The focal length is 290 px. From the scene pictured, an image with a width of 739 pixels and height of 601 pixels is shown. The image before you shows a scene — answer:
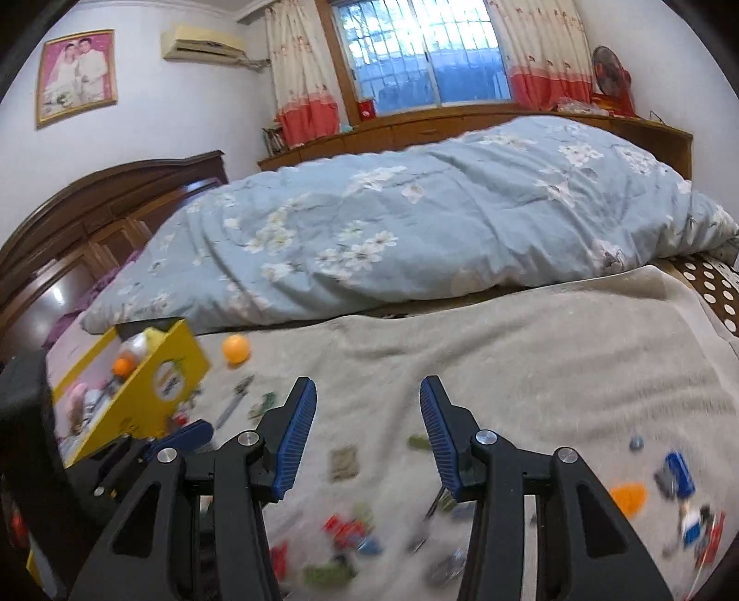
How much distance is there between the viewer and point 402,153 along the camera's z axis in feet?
1.92

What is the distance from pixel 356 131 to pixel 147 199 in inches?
59.70

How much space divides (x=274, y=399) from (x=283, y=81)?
258.3cm

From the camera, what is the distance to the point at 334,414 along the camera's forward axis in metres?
0.26

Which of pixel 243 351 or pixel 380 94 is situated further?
pixel 380 94

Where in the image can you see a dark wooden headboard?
(92,221)

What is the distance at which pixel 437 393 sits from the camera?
10.4 centimetres

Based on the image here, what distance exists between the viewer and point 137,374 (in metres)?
0.25

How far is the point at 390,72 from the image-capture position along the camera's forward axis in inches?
74.33

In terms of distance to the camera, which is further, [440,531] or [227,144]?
[227,144]

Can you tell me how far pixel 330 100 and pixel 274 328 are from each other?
2261 millimetres

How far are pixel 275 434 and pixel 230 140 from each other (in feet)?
7.85

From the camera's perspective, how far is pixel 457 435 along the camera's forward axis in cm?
7.9

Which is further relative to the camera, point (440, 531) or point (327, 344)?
point (327, 344)

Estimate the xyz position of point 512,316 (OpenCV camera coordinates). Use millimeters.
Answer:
(165, 6, 299)

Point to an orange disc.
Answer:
(627, 497)

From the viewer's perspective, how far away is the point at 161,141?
3.743 ft

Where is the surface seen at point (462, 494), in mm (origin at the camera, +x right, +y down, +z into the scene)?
(25, 50, 62)

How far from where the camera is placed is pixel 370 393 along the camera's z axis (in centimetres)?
27.3
